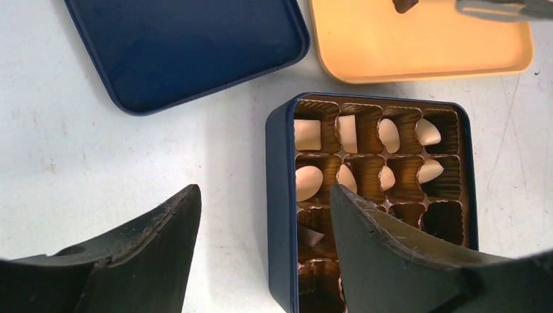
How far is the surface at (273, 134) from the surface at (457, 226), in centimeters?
19.6

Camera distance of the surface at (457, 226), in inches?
11.9

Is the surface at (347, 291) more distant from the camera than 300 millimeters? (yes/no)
No

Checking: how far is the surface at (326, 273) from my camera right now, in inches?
11.1

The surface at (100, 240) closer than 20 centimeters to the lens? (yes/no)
Yes

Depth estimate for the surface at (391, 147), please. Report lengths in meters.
0.309

